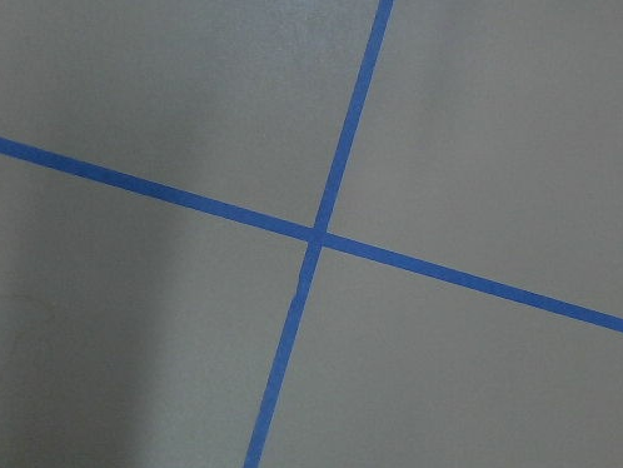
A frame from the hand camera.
Estimate the camera's range to the spot at 504,244. Give it in inches. Use a full sentence.
In camera coordinates, the spot at 504,244 has a depth of 16.8 in.
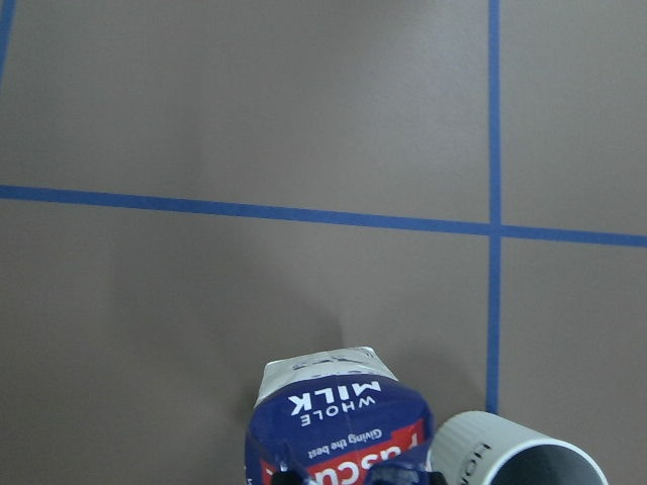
Estimate the camera's range to the spot at 443,306. Give it in inches. Use a full sentence.
In camera coordinates, the spot at 443,306 has a depth of 14.5 in.
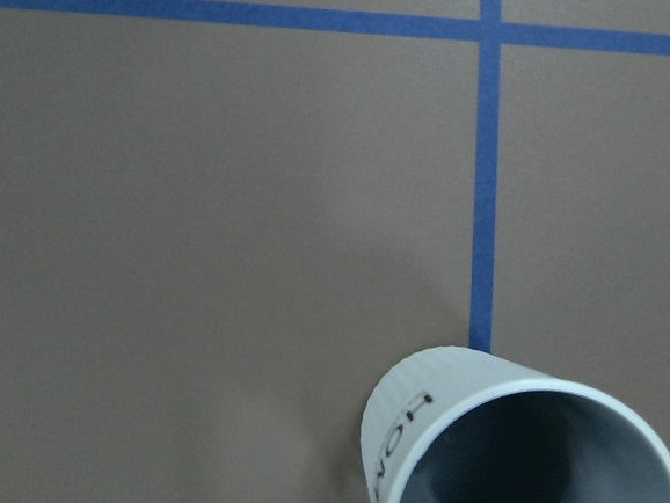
Estimate the camera's range to the spot at 132,64. Give it in inches. Use a full sentence.
In camera coordinates, the spot at 132,64 has a depth of 9.1 in.
